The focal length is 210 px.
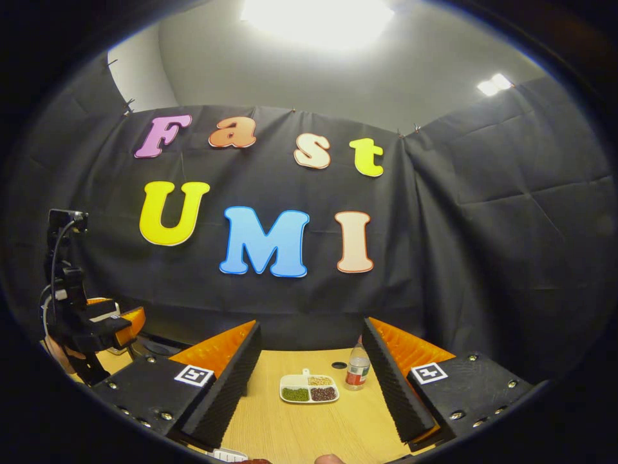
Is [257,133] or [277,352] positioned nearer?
[277,352]

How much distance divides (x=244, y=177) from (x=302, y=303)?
1.968 feet

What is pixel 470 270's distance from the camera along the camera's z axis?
2.115 feet

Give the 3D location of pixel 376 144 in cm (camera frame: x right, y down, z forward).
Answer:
(36.7, -54.7, 100.1)

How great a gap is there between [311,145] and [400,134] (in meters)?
0.663

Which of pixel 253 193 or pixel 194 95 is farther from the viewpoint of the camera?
pixel 194 95

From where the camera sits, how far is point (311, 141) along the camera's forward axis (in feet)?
2.930

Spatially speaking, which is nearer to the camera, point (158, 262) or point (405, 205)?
point (158, 262)

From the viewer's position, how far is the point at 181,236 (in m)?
0.684

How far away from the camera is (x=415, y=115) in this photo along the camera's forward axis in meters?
1.196

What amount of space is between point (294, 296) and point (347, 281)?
0.216m

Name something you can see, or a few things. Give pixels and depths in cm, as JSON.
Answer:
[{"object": "white tray", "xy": [308, 389], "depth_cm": 38.9}]

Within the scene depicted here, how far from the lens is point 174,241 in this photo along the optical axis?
0.673 meters

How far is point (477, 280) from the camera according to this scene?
1.994 feet

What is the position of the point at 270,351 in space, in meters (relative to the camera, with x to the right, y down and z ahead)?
(-0.139, 0.487, 0.623)

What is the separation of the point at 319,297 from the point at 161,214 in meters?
0.731

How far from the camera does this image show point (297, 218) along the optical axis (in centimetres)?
78.9

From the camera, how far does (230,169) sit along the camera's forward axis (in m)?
0.778
